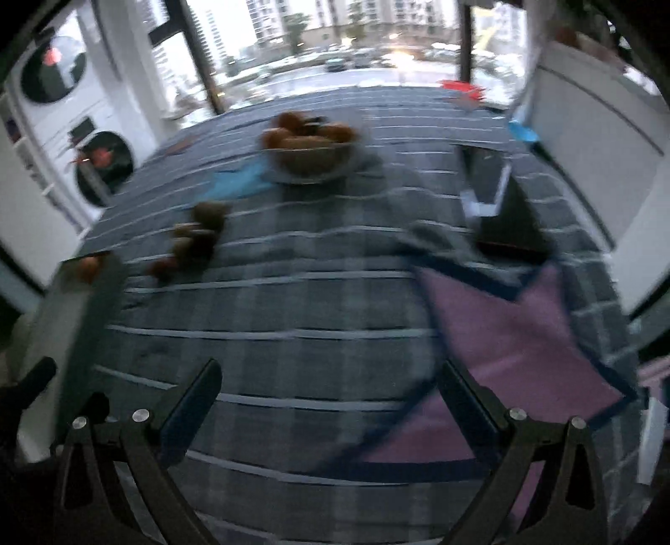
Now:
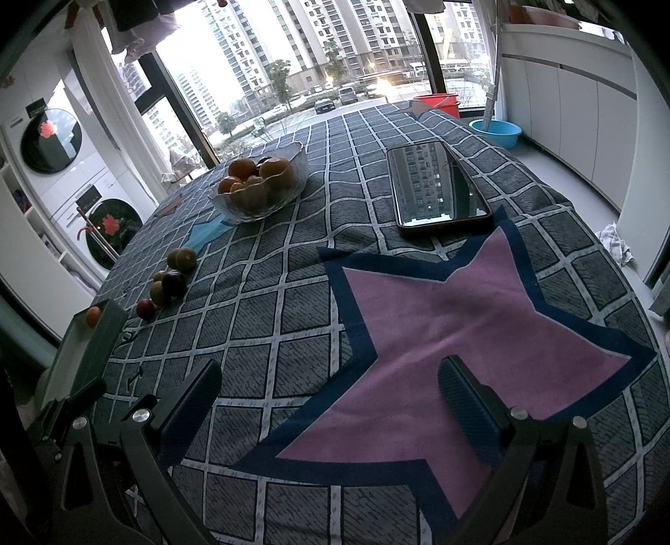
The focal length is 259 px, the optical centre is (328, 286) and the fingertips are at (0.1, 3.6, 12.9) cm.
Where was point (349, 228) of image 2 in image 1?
[425, 225]
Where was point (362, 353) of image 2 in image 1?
[445, 361]
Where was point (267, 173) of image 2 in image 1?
[332, 137]
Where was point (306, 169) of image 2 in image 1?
[364, 141]
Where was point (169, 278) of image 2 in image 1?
[200, 237]
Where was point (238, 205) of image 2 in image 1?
[288, 163]
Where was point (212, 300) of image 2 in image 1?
[255, 273]
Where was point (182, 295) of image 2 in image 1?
[209, 258]
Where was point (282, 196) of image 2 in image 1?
[336, 165]
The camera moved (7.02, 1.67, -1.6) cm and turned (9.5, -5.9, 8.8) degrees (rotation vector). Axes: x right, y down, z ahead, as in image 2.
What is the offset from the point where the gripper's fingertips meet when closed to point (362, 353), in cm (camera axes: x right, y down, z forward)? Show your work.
Same point in image 1: (445, 361)
Lens distortion: too large to triangulate
Depth ≈ 13.4 cm
Right of the camera = (x − centre x) × depth / focal length = (362 − 328) × 13.4 / 259 = 1.8 cm
Down from the camera = (y − centre y) × depth / focal length = (353 − 286) × 13.4 / 259 = 3.5 cm
From the fingertips = (right, down, depth) − fingertips = (1.8, 3.5, 13.4) − (0.1, 3.6, 12.9) = (1.7, -0.1, 0.5) cm
If I closed now, would that point be between the fingertips? yes
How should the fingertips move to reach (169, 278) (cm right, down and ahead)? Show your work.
Same point in image 1: (200, 237)
Lens distortion: too large to triangulate
Depth ≈ 22.9 cm
Right of the camera ≈ -16.2 cm
Down from the camera ≈ -0.8 cm
From the fingertips = (right, down, depth) − fingertips = (-16.2, -0.8, 22.9) − (0.1, 3.6, 12.9) = (-16.3, -4.4, 10.0) cm
If I closed now, would that point be between the fingertips? no
